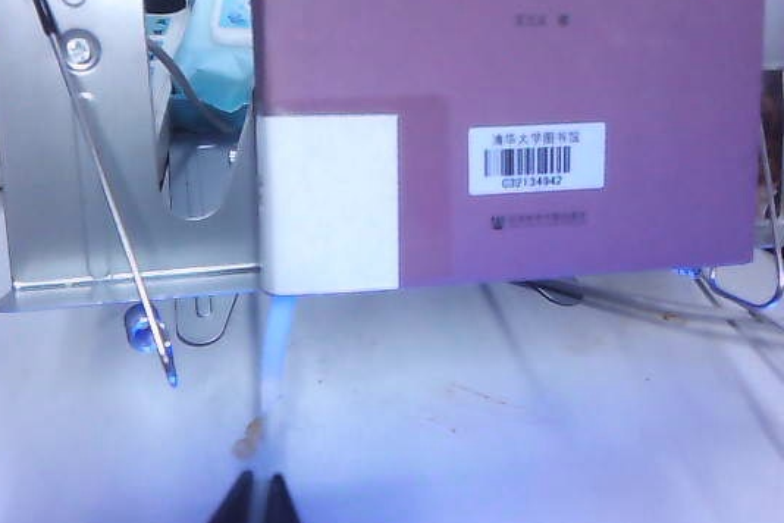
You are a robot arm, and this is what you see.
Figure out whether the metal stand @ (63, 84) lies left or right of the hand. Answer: Left
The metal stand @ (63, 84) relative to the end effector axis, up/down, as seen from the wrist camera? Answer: Up: 1.1 inches
